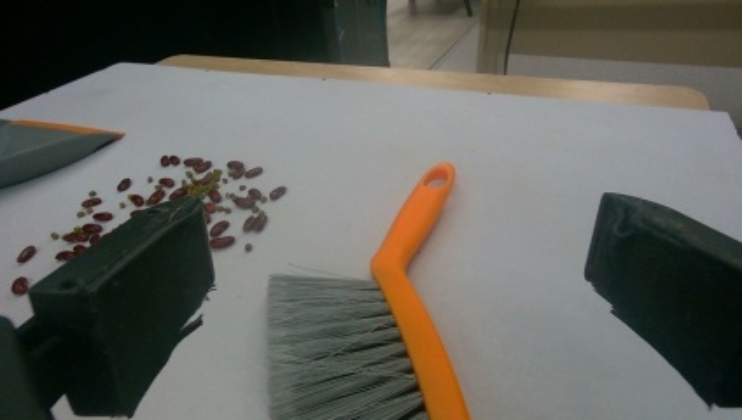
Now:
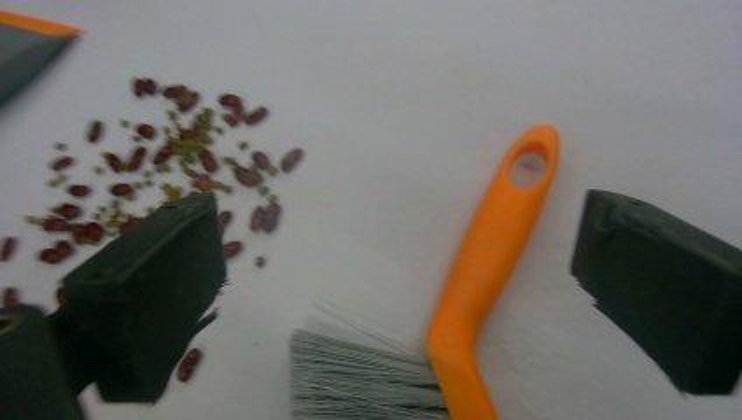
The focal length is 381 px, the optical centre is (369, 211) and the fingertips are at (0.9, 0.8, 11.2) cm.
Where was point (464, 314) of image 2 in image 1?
[398, 250]
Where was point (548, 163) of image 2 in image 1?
[448, 177]
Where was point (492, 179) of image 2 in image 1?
[414, 188]
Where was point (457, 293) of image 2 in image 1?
[392, 238]
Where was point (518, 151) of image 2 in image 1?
[430, 174]
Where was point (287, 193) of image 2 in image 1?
[273, 210]
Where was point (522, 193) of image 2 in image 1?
[431, 187]
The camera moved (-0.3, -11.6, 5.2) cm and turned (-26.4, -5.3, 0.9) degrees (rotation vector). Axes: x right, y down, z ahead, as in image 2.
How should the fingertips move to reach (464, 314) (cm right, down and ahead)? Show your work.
In image 1: (398, 250)
Lens distortion: small
Without the rotation = (398, 250) rotated by (26.4, 5.3, -0.9) degrees = (437, 67)
Shift in y = 67 - 314 = -247 px
Pixels from centre = 67 - 211 = -144 px
Depth = (focal length · move down - pixels from centre · move ahead) / shift = (381 · (-11.6) - (-144) · 5.2) / (-247) = (-4419.6 - (-748.8)) / (-247) = -3670.8 / (-247) = 14.9 cm
Right of the camera = (x - centre x) · depth / focal length = (464 - 369) · 14.9 / 381 = 3.7 cm
Down from the camera = (y - centre y) · depth / focal length = (314 - 211) · 14.9 / 381 = 4.0 cm
From the fingertips = (right, down, depth) - fingertips = (3.7, 4.0, 14.9) - (0.9, 0.8, 11.2) = (2.8, 3.2, 3.7) cm
Is that point where the fingertips would close? no
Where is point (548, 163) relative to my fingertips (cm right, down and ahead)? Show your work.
In image 1: (448, 177)
Lens distortion: small
Without the rotation = (448, 177) rotated by (26.4, 5.3, -0.9) degrees = (501, -28)
Shift in y = -28 - 163 = -191 px
Pixels from centre = -28 - 211 = -239 px
Depth = (focal length · move down - pixels from centre · move ahead) / shift = (381 · (-11.6) - (-239) · 5.2) / (-191) = (-4419.6 - (-1242.8)) / (-191) = -3176.8 / (-191) = 16.6 cm
Right of the camera = (x - centre x) · depth / focal length = (548 - 369) · 16.6 / 381 = 7.8 cm
Down from the camera = (y - centre y) · depth / focal length = (163 - 211) · 16.6 / 381 = -2.1 cm
From the fingertips = (right, down, depth) - fingertips = (7.8, -2.1, 16.6) - (0.9, 0.8, 11.2) = (6.9, -2.9, 5.4) cm
Is that point where the fingertips would close? no
